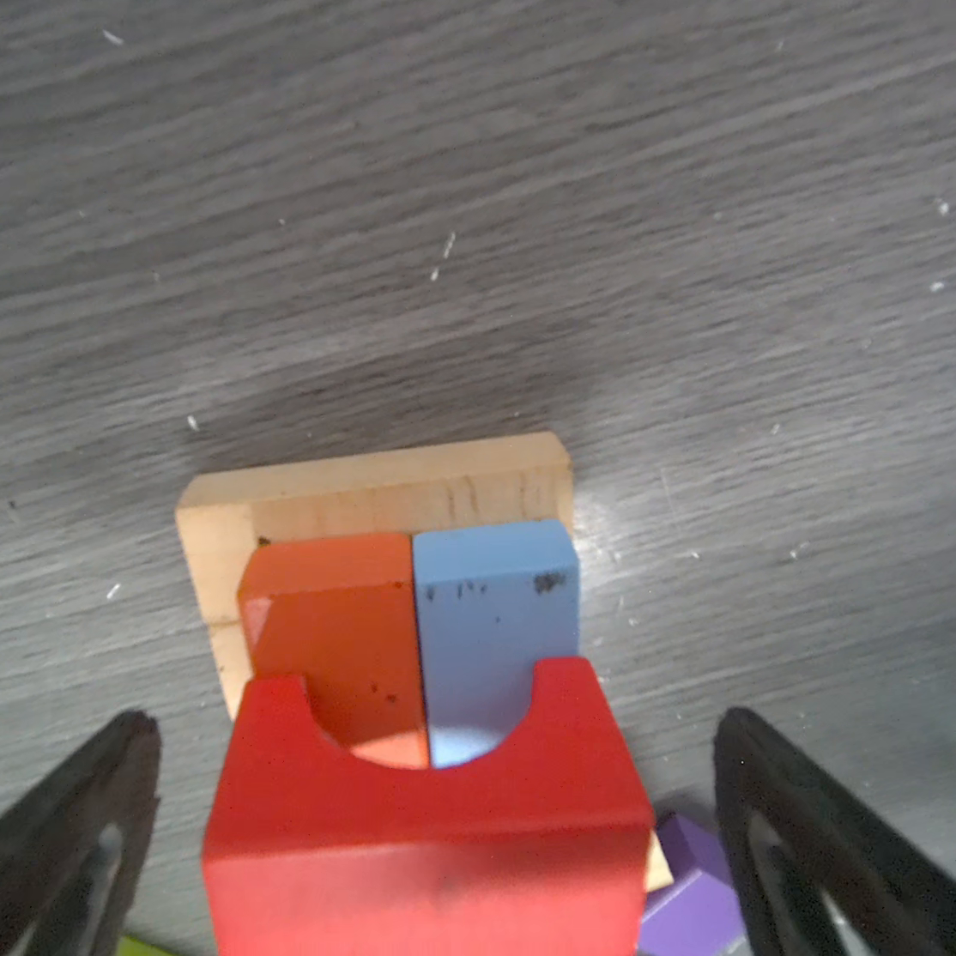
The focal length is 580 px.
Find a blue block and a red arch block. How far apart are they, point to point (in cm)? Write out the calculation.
Blue block: at (497, 578), depth ≈ 9.8 cm
Red arch block: at (360, 857), depth ≈ 7.5 cm
Gap in the image plane ≈ 3.5 cm
Depth gap = 9.8 − 7.5 = 2.3 cm
Total distance = √(gap in the image plane² + depth gap²) = √(3.5² + 2.3²) = 4.2 cm
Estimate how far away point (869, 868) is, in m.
0.063
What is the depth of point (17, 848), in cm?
6.7
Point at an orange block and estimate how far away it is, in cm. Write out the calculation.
Position in the image: (325, 596)
Edge pixels: (252, 662), (418, 648)
Size in the image = √((418 − 252)² + (662 − 648)²) = 167 px
Physical size ≈ 2.9 cm
Distance from the camera = focal length × physical size / size in the image = 580 × 2.9 / 167 = 10.1 cm
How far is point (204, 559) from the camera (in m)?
0.110
